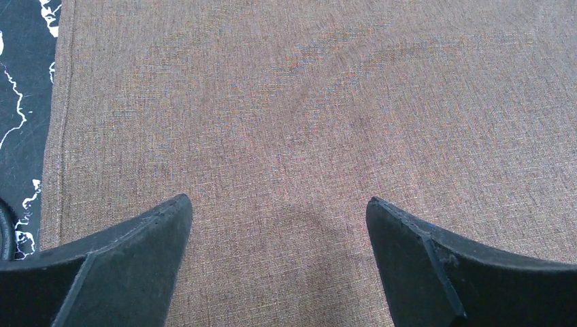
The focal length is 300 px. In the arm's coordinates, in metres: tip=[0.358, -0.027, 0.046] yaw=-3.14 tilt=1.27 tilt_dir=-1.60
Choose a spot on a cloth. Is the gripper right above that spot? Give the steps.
Cloth: at (283, 109)
Where the gripper would land: (272, 216)
Offset right in the image: about 0.006 m
Offset up in the image: about 0.078 m
Image right, in the arm's axes = (cos(yaw), sin(yaw)) = (cos(-3.14), sin(-3.14)) = (-1.000, -0.002)
Image up, in the arm's axes = (-sin(yaw), cos(yaw)) = (0.002, -1.000)
Move = offset right * image right + offset up * image up = 0.006 * (-1.000, -0.002) + 0.078 * (0.002, -1.000) = (-0.006, -0.078) m
Target = tip + move = (0.358, -0.027) + (-0.006, -0.078) = (0.352, -0.105) m
Length of the move = sqrt((-0.006)^2 + (-0.078)^2) = 0.078 m
Lined up (within 0.02 m)? 0.078 >= 0.02, so no
